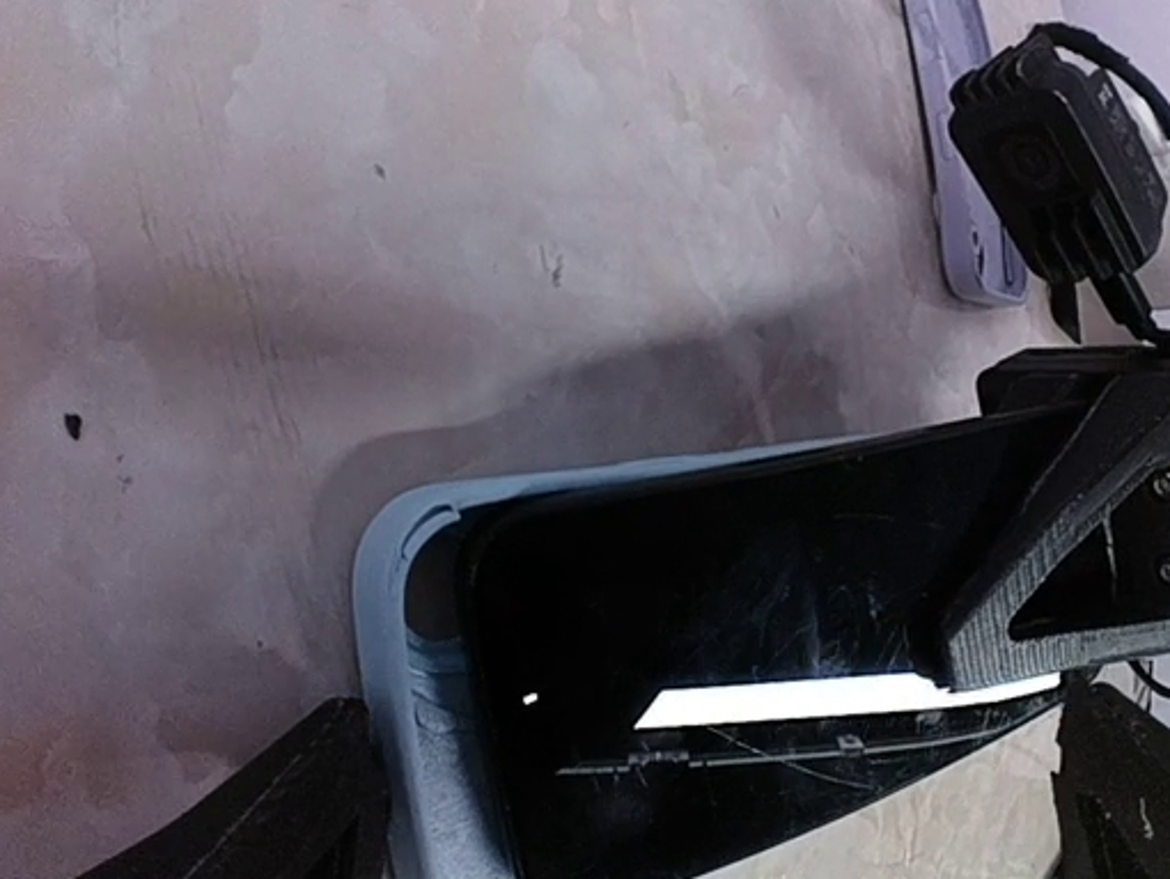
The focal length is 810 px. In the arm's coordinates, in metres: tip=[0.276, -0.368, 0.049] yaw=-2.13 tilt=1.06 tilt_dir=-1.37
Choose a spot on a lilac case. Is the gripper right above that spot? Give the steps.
Lilac case: pixel (976, 251)
Where the gripper would land: (598, 720)
Error right in the image ≈ 0.203 m
Error up in the image ≈ 0.119 m
Image right, in the arm's axes = (cos(yaw), sin(yaw)) = (cos(-2.13), sin(-2.13)) = (-0.531, -0.848)
Image up, in the arm's axes = (-sin(yaw), cos(yaw)) = (0.848, -0.531)
Move = error right * image right + error up * image up = 0.203 * (-0.531, -0.848) + 0.119 * (0.848, -0.531) = (-0.007, -0.235) m
Goal = tip + move = (0.276, -0.368) + (-0.007, -0.235) = (0.269, -0.603) m
Length of the move = sqrt((-0.007)^2 + (-0.235)^2) = 0.235 m
Lined up (within 0.02 m)? 0.235 >= 0.02, so no
